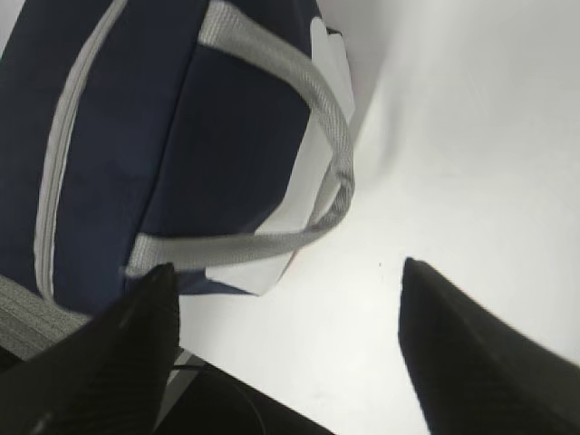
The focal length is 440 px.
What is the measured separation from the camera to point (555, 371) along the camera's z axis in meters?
0.071

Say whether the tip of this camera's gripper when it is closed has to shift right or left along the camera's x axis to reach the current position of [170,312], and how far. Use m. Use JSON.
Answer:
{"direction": "left", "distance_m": 0.029}

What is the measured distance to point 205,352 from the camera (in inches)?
17.05

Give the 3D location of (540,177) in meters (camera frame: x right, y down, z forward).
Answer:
(0.182, -0.018, 0.328)

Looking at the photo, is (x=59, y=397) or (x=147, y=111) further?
(x=147, y=111)

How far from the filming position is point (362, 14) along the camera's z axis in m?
0.371

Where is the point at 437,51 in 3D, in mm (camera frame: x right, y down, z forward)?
(114, -118, 352)

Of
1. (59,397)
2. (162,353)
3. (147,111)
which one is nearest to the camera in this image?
(59,397)

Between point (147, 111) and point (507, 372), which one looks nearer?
point (507, 372)

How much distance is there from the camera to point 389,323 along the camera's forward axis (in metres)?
0.370

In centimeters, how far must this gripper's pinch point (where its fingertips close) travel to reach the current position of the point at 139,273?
7.5

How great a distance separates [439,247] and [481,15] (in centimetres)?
18.0

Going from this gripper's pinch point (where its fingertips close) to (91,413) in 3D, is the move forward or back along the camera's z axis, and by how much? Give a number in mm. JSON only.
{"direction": "back", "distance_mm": 51}

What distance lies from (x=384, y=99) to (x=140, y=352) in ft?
1.039

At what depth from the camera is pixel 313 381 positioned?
39.5 centimetres

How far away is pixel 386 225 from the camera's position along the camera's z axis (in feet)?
1.211

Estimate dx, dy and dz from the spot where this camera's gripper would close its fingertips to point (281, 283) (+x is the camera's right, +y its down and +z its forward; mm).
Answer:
(-9, 49, 283)

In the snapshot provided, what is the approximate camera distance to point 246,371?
0.418 meters

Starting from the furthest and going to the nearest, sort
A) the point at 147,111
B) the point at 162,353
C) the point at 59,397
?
1. the point at 147,111
2. the point at 162,353
3. the point at 59,397

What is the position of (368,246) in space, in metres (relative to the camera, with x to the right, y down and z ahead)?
(0.064, 0.039, 0.375)

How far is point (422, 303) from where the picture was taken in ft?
0.334

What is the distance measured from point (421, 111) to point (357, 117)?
0.170 ft

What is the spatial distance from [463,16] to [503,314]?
22.9 centimetres

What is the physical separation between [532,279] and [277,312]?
0.686 ft

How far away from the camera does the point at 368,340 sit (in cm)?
37.6

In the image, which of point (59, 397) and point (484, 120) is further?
point (484, 120)

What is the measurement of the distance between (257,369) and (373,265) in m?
0.149
